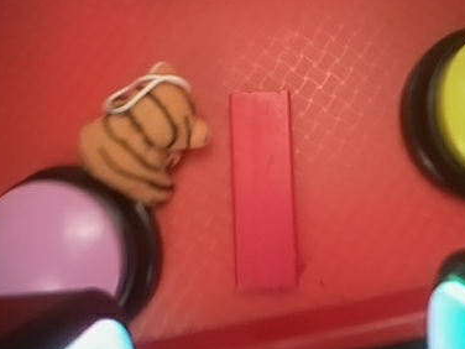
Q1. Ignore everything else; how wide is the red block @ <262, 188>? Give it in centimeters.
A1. Approximately 2.9 centimeters.

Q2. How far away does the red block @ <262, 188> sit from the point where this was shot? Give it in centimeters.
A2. Approximately 19.7 centimeters.

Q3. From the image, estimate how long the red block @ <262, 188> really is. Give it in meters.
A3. Approximately 0.096 meters.

